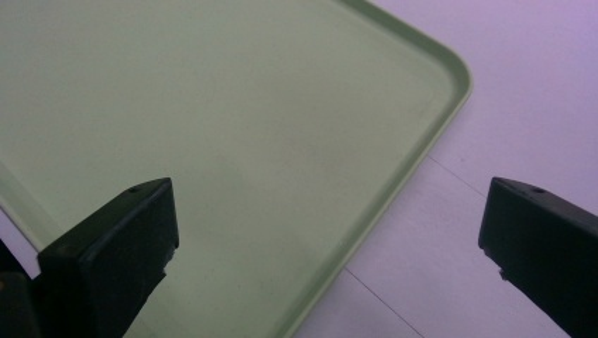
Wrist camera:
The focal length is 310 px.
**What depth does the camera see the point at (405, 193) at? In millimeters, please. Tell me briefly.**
In this image, the depth of the point at (405, 193) is roughly 183 millimeters.

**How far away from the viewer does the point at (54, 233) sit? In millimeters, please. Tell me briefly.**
The point at (54, 233) has a depth from the camera of 155 millimeters.

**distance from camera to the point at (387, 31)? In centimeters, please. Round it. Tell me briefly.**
Looking through the camera, the point at (387, 31) is about 23 centimeters away.

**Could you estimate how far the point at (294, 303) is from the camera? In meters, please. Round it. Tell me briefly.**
Looking through the camera, the point at (294, 303) is about 0.15 meters away.

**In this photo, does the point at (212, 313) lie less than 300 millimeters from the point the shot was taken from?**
yes

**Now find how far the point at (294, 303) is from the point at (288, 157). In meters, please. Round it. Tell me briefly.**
Measured point to point, the point at (288, 157) and the point at (294, 303) are 0.08 meters apart.

